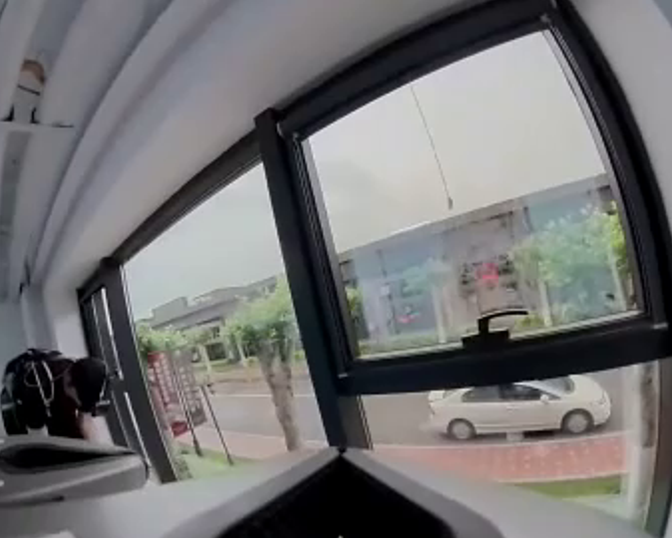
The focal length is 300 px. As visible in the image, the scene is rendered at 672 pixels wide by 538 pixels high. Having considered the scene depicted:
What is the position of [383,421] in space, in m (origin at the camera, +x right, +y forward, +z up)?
(0.160, 0.912, -0.505)

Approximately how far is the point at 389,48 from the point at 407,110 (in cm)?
20.9

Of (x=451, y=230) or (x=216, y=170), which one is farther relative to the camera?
(x=216, y=170)

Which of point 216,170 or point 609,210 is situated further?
point 216,170

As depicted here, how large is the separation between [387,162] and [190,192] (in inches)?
36.40

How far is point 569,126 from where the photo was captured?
0.56 meters

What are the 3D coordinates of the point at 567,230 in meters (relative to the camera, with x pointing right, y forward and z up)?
(0.521, 0.582, 0.098)

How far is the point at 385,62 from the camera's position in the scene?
0.77m

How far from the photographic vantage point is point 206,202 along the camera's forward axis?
1227mm

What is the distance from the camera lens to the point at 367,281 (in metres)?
0.84

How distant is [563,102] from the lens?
56.5 cm

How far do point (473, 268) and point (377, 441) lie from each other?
66.9 cm

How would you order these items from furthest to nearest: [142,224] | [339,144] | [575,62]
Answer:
[142,224]
[339,144]
[575,62]

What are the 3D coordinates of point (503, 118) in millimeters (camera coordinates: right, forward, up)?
(401, 642, 372)

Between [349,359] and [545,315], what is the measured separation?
0.54 meters

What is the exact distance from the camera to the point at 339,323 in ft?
2.79

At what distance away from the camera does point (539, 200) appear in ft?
2.00

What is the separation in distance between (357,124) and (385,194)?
0.23 m

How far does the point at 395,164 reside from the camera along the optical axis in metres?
0.79

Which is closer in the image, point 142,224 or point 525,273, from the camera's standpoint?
point 525,273

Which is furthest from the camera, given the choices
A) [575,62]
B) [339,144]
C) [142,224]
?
[142,224]

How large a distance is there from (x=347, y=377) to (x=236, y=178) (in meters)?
0.84

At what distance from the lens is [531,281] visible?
0.63 m
